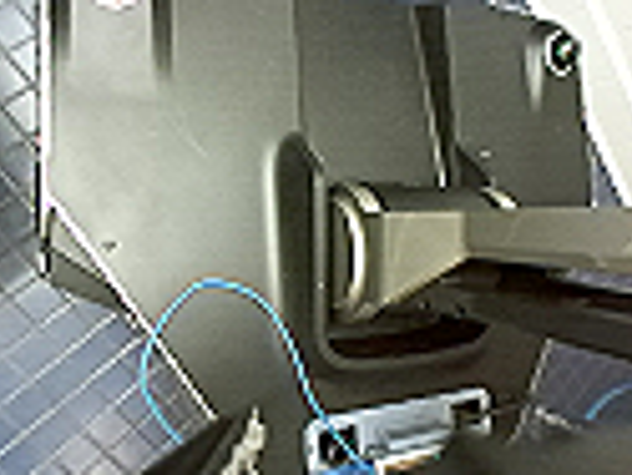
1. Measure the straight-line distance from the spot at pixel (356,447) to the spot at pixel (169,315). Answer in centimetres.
22.4
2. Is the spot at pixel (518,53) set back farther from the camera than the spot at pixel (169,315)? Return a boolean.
True
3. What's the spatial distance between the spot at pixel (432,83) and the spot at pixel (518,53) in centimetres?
11.9
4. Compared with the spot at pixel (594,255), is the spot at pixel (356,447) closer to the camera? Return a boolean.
False
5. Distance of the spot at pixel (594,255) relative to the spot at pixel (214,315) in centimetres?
30.2
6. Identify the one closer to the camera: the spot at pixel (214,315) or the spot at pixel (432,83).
spot at pixel (214,315)
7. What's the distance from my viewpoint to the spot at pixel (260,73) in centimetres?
45.0
